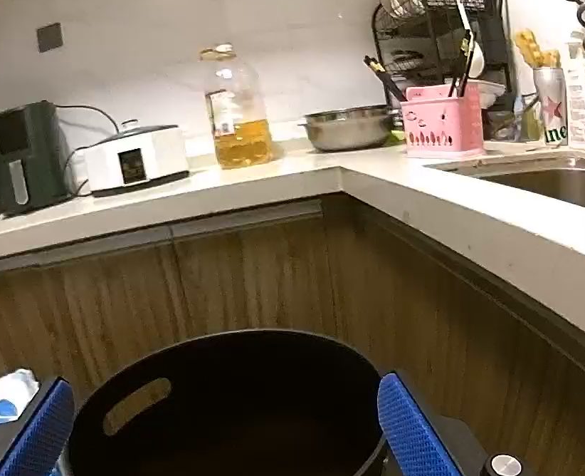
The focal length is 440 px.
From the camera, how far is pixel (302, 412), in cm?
37.0 cm
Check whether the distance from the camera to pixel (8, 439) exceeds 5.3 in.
no
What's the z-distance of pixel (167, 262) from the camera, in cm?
80.5 cm
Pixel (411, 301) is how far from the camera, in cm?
60.7 cm
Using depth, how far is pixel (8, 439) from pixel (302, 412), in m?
0.330 m
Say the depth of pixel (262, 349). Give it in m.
0.370 m
